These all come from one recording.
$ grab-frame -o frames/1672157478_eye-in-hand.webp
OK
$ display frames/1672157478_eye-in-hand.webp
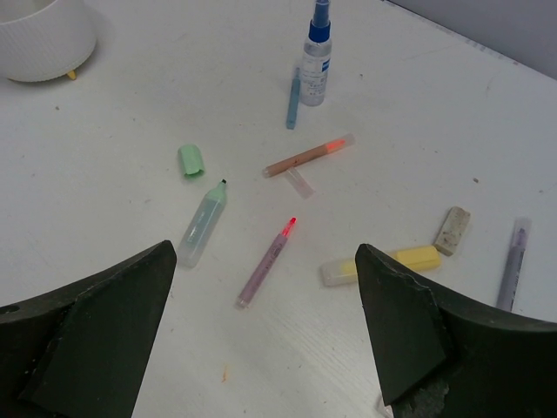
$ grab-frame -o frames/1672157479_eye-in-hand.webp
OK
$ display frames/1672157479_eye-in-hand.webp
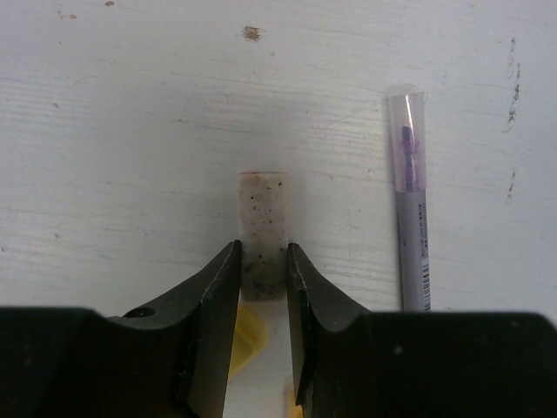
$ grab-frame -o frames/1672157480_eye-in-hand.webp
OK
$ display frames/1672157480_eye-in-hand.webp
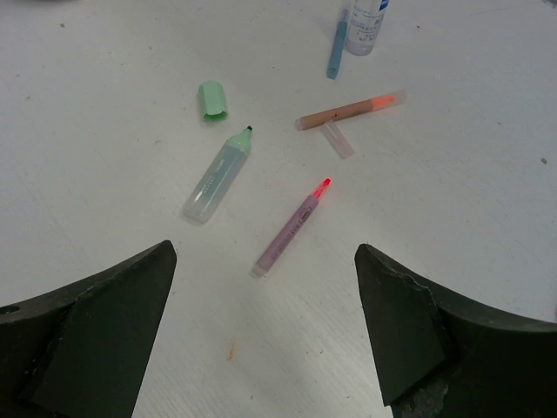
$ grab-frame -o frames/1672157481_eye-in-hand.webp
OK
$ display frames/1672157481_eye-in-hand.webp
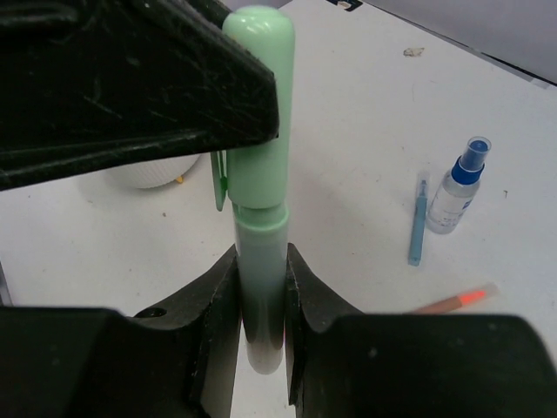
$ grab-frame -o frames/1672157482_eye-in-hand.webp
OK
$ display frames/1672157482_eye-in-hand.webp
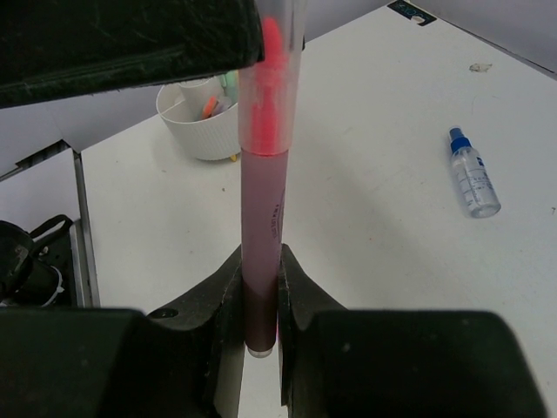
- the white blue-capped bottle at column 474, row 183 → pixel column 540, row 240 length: 90 millimetres
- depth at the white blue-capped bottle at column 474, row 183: 386 millimetres
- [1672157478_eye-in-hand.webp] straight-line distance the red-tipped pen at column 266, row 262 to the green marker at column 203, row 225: 76 millimetres
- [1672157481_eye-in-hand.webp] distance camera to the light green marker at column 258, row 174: 81 millimetres
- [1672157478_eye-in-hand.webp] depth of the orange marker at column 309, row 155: 398 millimetres
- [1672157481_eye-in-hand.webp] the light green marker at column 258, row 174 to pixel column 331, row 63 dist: 517 millimetres
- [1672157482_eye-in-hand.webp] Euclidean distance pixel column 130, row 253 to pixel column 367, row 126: 389 millimetres
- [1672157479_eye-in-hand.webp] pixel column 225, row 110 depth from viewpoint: 138 millimetres
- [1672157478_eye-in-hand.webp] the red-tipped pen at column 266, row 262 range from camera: 338 millimetres
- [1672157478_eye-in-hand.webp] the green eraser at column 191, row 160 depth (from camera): 385 millimetres
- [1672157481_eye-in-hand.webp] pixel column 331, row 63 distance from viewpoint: 536 millimetres
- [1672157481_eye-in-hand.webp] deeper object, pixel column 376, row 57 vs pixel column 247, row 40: pixel column 376, row 57
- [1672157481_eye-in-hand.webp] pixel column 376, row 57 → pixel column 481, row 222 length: 305 millimetres
